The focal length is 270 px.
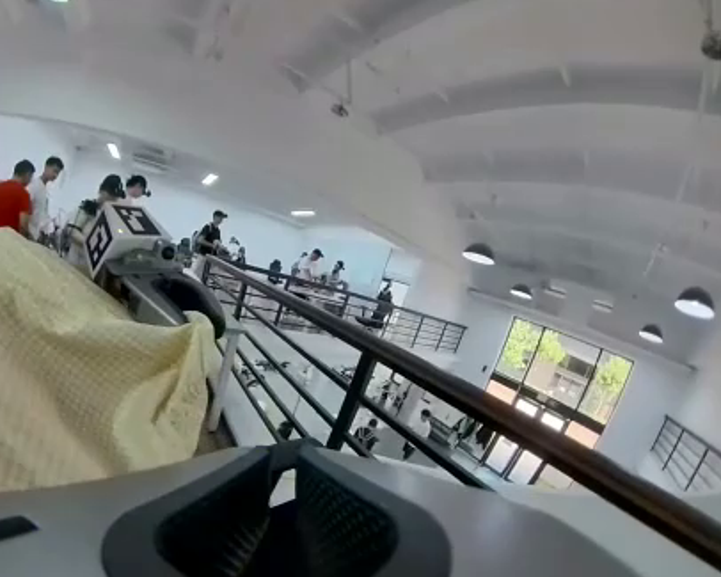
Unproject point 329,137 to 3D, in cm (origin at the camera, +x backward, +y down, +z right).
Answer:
(-385.0, -230.2, -37.6)

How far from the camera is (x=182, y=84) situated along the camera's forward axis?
7.736 ft

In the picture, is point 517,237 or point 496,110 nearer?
point 496,110

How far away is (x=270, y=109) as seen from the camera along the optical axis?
3168 millimetres

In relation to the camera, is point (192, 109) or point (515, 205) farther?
point (515, 205)

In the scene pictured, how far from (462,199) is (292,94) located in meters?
3.83

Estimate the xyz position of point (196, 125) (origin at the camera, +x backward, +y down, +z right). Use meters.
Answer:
(-2.675, -2.129, -1.905)

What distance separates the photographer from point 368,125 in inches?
162.20

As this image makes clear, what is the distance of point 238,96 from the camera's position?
2.85 meters

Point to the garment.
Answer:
[0, 347]

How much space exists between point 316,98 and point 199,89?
160.2 centimetres

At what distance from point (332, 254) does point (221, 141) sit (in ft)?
13.20

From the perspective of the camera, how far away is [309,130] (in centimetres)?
362.9

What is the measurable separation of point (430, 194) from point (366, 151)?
1.78m

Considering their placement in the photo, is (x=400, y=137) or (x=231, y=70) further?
(x=400, y=137)

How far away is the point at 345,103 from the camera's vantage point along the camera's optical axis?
2.69m

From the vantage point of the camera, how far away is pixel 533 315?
653.5cm

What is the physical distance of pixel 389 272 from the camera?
6.44m
